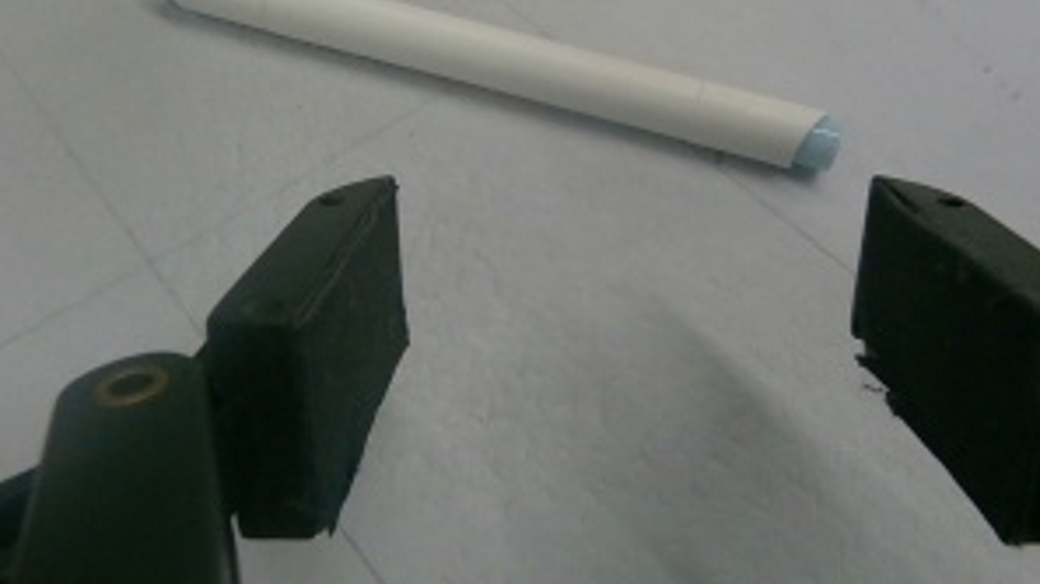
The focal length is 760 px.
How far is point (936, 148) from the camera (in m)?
0.162
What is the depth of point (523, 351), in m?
0.126
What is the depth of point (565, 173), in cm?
14.9
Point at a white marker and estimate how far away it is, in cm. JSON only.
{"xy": [491, 57], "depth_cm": 15.4}
